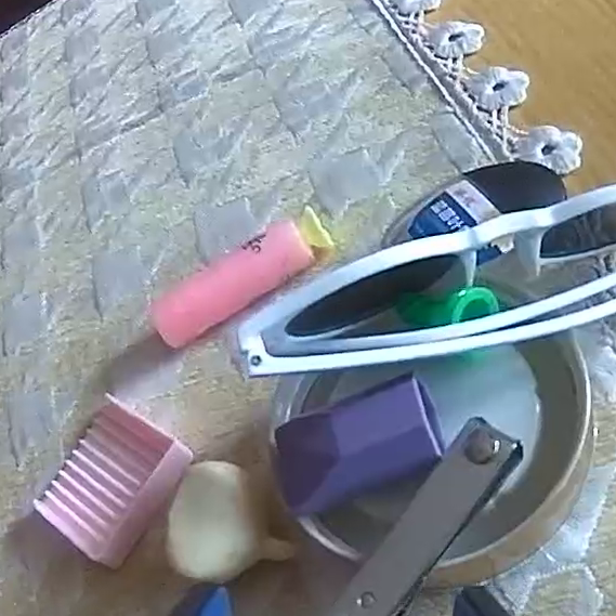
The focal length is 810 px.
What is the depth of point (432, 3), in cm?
28.1
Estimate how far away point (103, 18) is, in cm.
37.3
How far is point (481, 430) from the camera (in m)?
0.16
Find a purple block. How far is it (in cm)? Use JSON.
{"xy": [380, 435], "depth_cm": 16.8}
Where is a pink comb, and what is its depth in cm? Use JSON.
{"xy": [121, 470], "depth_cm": 23.2}
